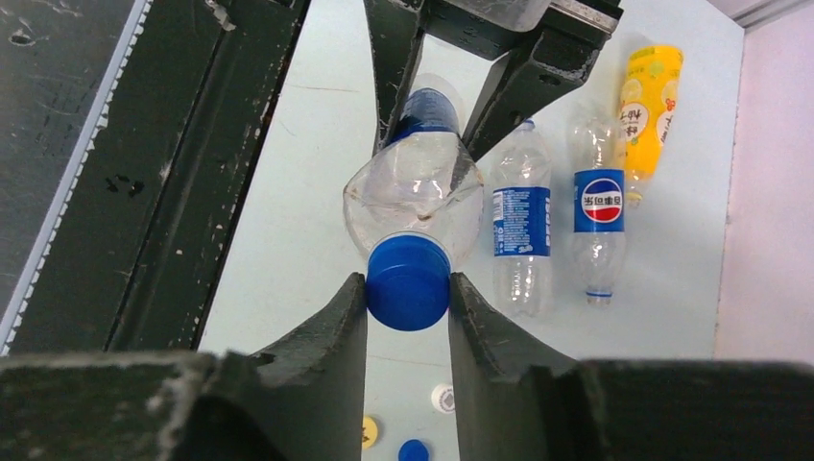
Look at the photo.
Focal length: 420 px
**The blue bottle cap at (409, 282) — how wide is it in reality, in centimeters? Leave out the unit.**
2.6

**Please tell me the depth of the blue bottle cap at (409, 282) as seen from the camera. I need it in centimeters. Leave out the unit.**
12.9

